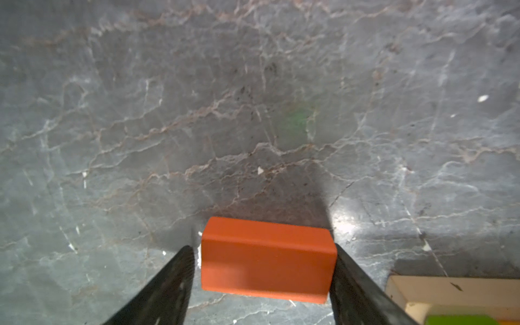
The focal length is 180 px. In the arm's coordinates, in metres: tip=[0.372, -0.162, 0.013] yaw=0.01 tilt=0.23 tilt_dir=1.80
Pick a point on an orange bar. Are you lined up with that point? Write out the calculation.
Orange bar: pixel (267, 267)
Where the gripper would land: (258, 258)
Gap right in the image ≈ 0.004 m
Gap up in the image ≈ 0.007 m (measured in the arm's xy plane; from this camera angle, the point appears below the landing spot)
Image right, in the arm's axes = (cos(yaw), sin(yaw)) = (cos(0.01), sin(0.01)) = (1.000, 0.010)
Image up, in the arm's axes = (-sin(yaw), cos(yaw)) = (-0.010, 1.000)
Move = gap right × image right + gap up × image up = 0.004 × (1.000, 0.010) + 0.007 × (-0.010, 1.000) = (0.004, 0.007) m
Goal = tip + move = (0.372, -0.162) + (0.004, 0.007) = (0.376, -0.155) m
Length of the move = √(0.004² + 0.007²) = 0.008 m
Lined up (within 0.02 m)? 0.008 < 0.02, so yes
